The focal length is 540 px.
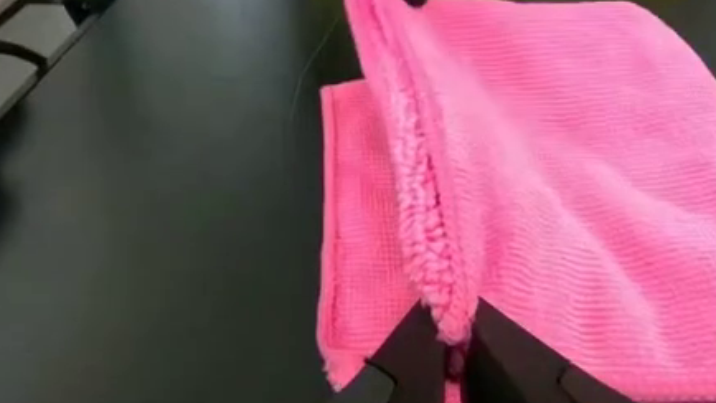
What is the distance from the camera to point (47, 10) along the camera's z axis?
2.15m

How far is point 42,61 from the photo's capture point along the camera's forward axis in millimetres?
270

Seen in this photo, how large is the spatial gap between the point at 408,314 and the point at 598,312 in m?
0.06

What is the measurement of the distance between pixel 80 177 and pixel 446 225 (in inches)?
6.34

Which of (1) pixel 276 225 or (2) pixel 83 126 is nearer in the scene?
(1) pixel 276 225

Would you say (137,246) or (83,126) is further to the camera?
(83,126)

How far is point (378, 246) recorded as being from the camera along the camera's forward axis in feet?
0.53

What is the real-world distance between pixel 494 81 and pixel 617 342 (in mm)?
102

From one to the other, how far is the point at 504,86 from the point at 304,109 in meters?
0.08

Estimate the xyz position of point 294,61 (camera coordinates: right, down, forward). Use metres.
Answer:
(-0.028, -0.062, 0.246)

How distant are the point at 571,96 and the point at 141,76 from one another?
0.610ft

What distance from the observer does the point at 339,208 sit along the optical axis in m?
0.18

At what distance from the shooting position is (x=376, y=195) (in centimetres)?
17.6

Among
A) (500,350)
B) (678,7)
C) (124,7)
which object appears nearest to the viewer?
(500,350)

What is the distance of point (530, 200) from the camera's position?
0.15 metres

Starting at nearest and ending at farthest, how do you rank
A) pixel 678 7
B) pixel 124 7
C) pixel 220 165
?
pixel 220 165 < pixel 678 7 < pixel 124 7

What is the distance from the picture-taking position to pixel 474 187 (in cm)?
13.4

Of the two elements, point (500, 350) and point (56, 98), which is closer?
point (500, 350)

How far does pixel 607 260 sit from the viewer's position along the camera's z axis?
14.0 centimetres

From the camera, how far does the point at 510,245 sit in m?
0.14

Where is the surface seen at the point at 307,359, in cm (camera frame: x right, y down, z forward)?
(-1.4, 4.5, 15.3)

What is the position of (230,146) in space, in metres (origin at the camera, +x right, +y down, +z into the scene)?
(-0.049, -0.021, 0.215)
